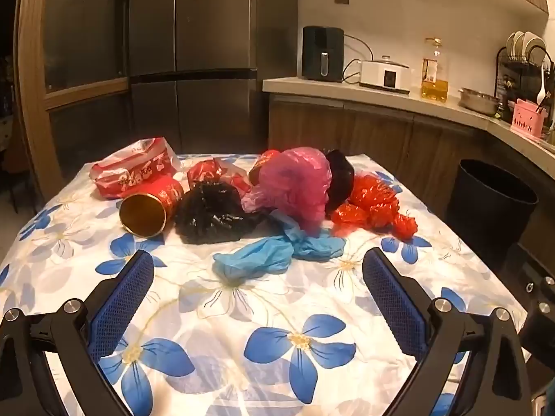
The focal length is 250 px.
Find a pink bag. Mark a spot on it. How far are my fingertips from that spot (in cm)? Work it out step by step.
Where the fingertips would meet: at (256, 248), depth: about 13.1 cm
Pink bag: at (295, 180), depth: about 28.6 cm
Ahead = object depth - fingertip depth = 28.6 - 13.1 = 15.5 cm
Right of the fingertips: about 4.4 cm
Down from the fingertips: about -3.8 cm
Total distance = sqrt(ahead^2 + right^2 + down^2) = sqrt(15.5^2 + 4.4^2 + (-3.8)^2) = 16.6 cm
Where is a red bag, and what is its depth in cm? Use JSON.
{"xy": [118, 174], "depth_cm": 39.6}
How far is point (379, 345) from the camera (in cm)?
18.4
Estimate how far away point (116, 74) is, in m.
1.175
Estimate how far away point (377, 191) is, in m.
0.333
